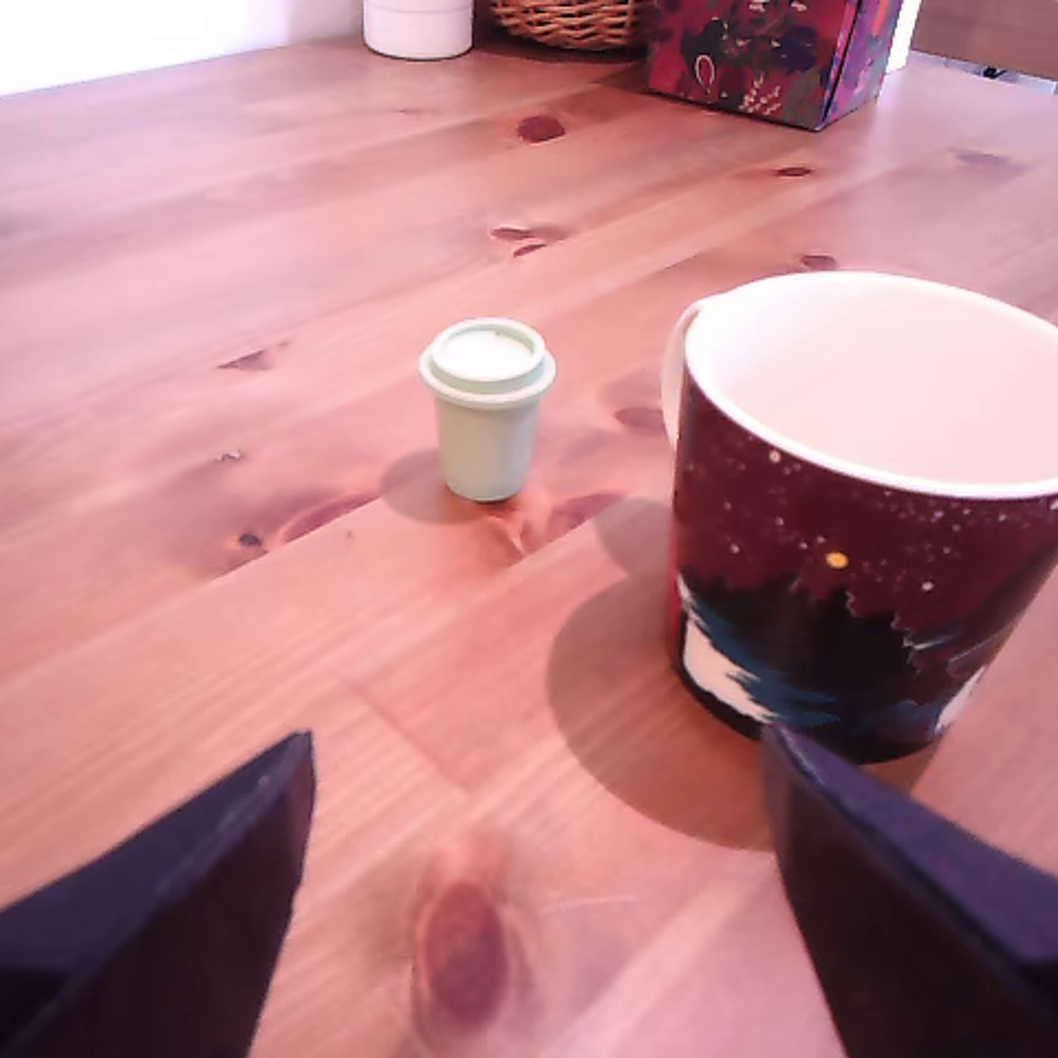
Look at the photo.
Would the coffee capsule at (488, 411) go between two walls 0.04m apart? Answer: yep
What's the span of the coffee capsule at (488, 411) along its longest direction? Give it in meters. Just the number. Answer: 0.050
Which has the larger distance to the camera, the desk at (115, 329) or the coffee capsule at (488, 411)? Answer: desk
